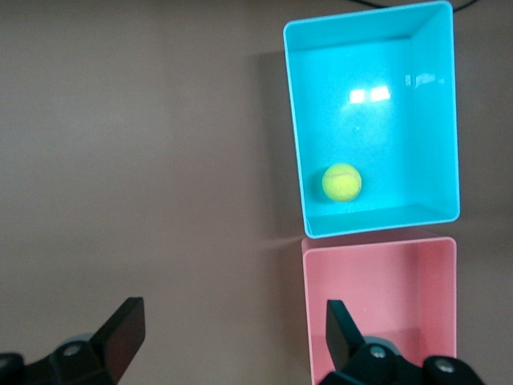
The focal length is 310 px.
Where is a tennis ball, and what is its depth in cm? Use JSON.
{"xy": [341, 180], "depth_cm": 51.6}
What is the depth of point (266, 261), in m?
0.597
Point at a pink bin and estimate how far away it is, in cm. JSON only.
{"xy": [393, 277], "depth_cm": 59.9}
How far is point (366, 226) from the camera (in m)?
0.495
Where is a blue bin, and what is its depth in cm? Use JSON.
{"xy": [371, 72], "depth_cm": 54.6}
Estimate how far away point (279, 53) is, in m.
0.544
